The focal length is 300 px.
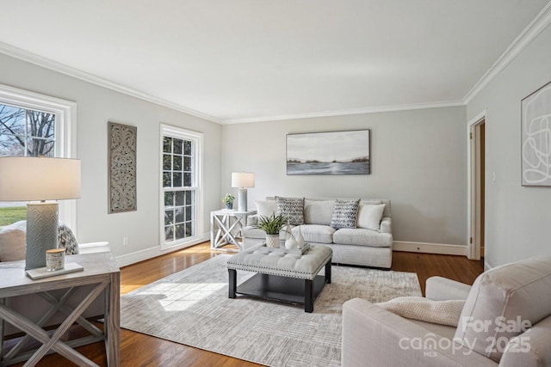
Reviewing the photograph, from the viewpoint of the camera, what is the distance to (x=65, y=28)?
2.48m

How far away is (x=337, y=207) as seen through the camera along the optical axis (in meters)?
4.70

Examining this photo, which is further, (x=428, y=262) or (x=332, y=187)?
(x=332, y=187)

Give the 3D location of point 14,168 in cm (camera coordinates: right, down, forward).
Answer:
(-147, -8, 170)

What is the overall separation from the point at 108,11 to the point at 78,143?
5.94 ft

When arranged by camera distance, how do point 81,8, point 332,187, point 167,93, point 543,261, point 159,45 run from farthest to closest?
1. point 332,187
2. point 167,93
3. point 159,45
4. point 81,8
5. point 543,261

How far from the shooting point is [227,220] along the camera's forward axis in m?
5.43

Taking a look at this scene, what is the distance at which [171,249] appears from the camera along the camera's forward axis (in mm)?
4945

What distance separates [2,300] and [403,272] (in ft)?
13.1

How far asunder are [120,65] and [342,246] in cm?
351

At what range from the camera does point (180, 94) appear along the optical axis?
14.3 feet

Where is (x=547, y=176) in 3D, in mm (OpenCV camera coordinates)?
(2049, -52, 2285)

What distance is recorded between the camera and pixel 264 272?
2871 millimetres

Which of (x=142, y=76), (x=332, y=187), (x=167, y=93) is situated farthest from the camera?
(x=332, y=187)

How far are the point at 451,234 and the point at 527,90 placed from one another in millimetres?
2756

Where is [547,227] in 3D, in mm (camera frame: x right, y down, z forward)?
(2080, 336, 2320)

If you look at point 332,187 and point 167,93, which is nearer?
point 167,93

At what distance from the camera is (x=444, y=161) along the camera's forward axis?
15.7 ft

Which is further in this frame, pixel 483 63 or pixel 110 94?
pixel 110 94

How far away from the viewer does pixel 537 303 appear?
1.00 metres

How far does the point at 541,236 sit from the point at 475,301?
195 cm

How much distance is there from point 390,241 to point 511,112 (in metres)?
1.97

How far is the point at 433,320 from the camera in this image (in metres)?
1.35
